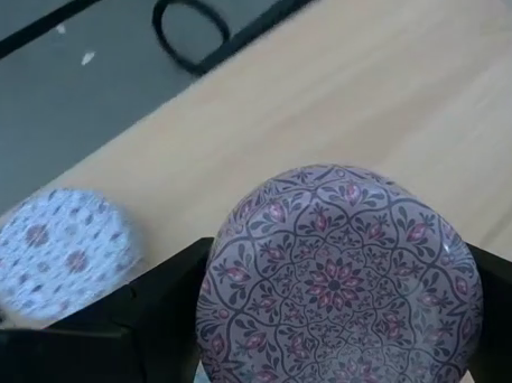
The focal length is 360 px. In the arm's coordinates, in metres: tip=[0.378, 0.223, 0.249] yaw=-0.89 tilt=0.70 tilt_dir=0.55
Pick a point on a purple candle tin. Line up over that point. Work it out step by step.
Purple candle tin: at (341, 277)
Spot straight below the gripper: (318, 248)
Error right in the image: about -0.003 m
Error up in the image: about -0.012 m
Image right, in the arm's axes = (cos(yaw), sin(yaw)) = (cos(-0.89), sin(-0.89)) = (0.629, -0.777)
Image up, in the arm's axes = (-sin(yaw), cos(yaw)) = (0.777, 0.629)
Move = error right * image right + error up * image up = -0.003 * (0.629, -0.777) + (-0.012) * (0.777, 0.629) = (-0.011, -0.005) m
New position = tip + move = (0.378, 0.223) + (-0.011, -0.005) = (0.367, 0.218) m
Length of the move = sqrt((-0.011)^2 + (-0.005)^2) = 0.012 m
Lined up already (within 0.02 m)? 0.012 < 0.02, so yes
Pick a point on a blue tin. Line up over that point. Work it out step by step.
Blue tin: at (63, 252)
Spot straight below the gripper: (318, 248)
Error right in the image: about -0.105 m
Error up in the image: about 0.008 m
Image right, in the arm's axes = (cos(yaw), sin(yaw)) = (cos(-0.89), sin(-0.89)) = (0.629, -0.777)
Image up, in the arm's axes = (-sin(yaw), cos(yaw)) = (0.777, 0.629)
Move = error right * image right + error up * image up = -0.105 * (0.629, -0.777) + 0.008 * (0.777, 0.629) = (-0.060, 0.087) m
New position = tip + move = (0.378, 0.223) + (-0.060, 0.087) = (0.318, 0.310) m
Length of the move = sqrt((-0.060)^2 + 0.087^2) = 0.106 m
Lined up already (within 0.02 m)? 0.106 >= 0.02, so no
